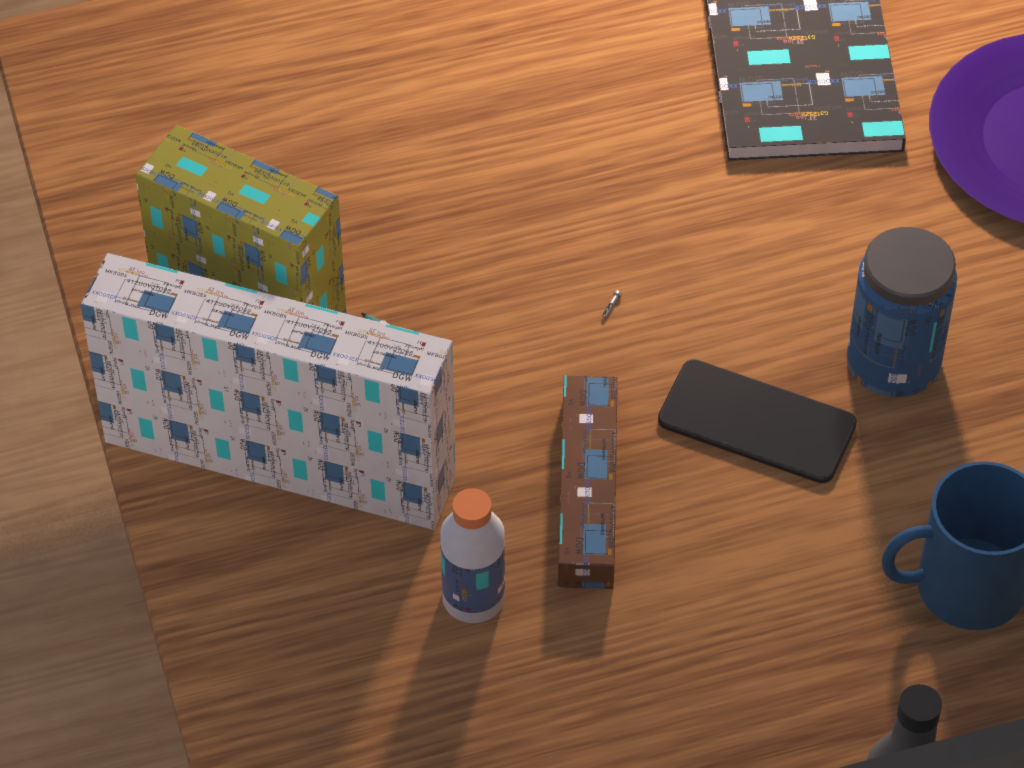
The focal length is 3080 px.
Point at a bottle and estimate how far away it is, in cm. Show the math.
Location: (472, 558)
Edges: (441, 555), (504, 555)
Span in pixels = 504 - 441 = 63 px
Real span ≈ 4.9 cm
Depth = focal length × real span / span in pixels = 3080 × 4.9 / 63 = 239.6 cm
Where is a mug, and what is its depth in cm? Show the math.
Location: (958, 569)
Edges: (953, 470), (953, 625)
Span in pixels = 625 - 470 = 155 px
Real span ≈ 12.9 cm
Depth = focal length × real span / span in pixels = 3080 × 12.9 / 155 = 256.3 cm
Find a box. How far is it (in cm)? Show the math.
Location: (588, 483)
Edges: (561, 481), (615, 482)
Span in pixels = √((615 - 561)² + (482 - 481)²) = 54 px
Real span ≈ 4.4 cm
Depth = focal length × real span / span in pixels = 3080 × 4.4 / 54 = 251.0 cm
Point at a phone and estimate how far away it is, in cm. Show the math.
Location: (757, 421)
Edges: (670, 390), (844, 451)
Span in pixels = √((844 - 670)² + (451 - 390)²) = 184 px
Real span ≈ 15.7 cm
Depth = focal length × real span / span in pixels = 3080 × 15.7 / 184 = 262.8 cm
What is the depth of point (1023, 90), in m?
2.820
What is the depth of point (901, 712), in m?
2.169
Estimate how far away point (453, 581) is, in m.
2.441
